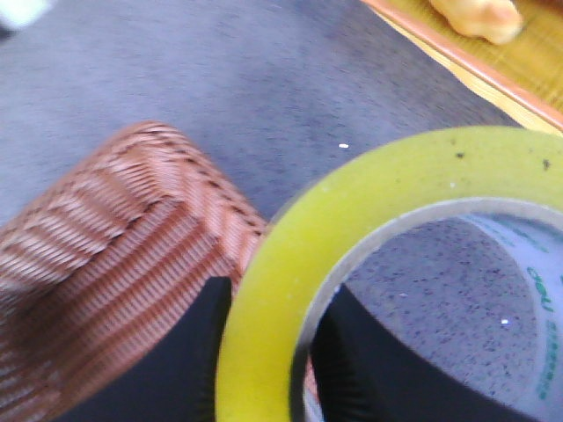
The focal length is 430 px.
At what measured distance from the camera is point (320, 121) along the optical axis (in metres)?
0.381

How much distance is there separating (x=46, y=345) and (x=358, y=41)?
36.7cm

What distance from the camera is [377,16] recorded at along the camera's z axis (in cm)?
40.2

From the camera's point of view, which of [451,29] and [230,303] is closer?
[230,303]

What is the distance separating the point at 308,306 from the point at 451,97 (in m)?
0.334

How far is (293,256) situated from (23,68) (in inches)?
17.82

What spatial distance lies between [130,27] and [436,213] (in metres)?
0.429

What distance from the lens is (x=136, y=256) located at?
35.1cm

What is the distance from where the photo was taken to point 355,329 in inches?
3.29

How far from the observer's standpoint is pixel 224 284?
10.3 cm

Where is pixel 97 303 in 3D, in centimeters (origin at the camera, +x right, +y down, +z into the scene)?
(-14.6, 8.9, 34.4)

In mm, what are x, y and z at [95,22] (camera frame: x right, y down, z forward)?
(-189, -171, 440)

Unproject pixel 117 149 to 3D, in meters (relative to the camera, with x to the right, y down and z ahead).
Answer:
(-0.121, -0.031, 0.320)

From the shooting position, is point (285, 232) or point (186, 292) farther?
point (186, 292)

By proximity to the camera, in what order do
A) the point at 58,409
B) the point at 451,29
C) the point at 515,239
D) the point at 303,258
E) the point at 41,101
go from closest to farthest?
the point at 303,258
the point at 515,239
the point at 58,409
the point at 451,29
the point at 41,101

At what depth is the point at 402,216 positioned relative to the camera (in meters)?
0.085

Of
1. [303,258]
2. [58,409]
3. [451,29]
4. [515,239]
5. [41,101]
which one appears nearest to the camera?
[303,258]

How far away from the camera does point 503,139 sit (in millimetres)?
85

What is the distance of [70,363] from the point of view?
334mm

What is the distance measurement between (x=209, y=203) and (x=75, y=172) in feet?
0.344

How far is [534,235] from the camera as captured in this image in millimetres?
104

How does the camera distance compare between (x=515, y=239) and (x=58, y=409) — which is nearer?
(x=515, y=239)

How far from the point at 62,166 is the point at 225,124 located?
0.153 metres
